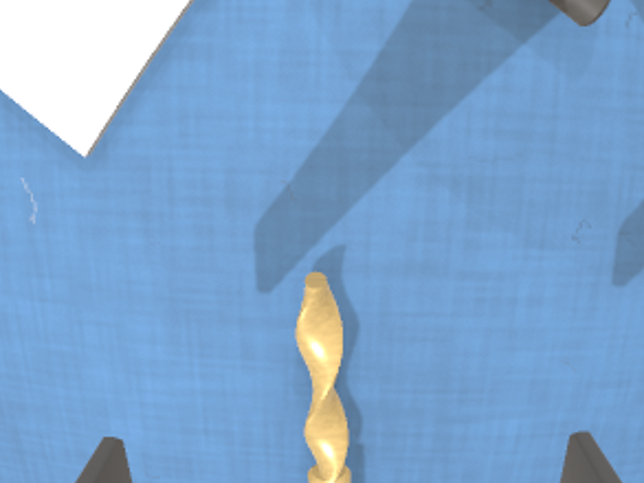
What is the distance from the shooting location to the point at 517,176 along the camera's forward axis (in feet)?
0.423

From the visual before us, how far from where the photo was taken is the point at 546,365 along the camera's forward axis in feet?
0.465

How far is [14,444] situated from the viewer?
157 mm

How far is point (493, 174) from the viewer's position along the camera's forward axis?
0.129 meters

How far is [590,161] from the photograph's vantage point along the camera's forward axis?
0.127 meters

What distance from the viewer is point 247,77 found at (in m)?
0.125

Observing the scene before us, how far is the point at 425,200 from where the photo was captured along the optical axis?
0.131 m

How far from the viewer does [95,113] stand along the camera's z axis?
0.125 metres

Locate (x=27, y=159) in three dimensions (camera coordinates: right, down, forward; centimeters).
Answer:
(-6.8, -1.8, 13.2)

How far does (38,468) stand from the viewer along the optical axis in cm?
15.9
